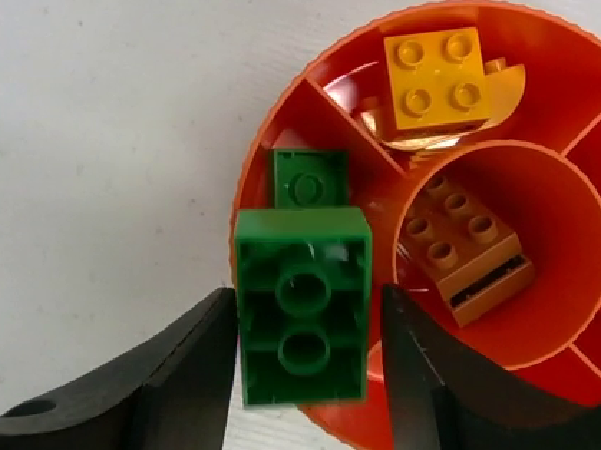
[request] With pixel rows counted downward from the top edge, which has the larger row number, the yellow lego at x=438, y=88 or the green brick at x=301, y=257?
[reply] The green brick.
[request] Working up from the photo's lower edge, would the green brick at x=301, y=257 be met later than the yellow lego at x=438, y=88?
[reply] No.
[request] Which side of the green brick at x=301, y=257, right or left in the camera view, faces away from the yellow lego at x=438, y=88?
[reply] Left.
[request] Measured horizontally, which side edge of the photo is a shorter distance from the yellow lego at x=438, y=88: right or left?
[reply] Right.
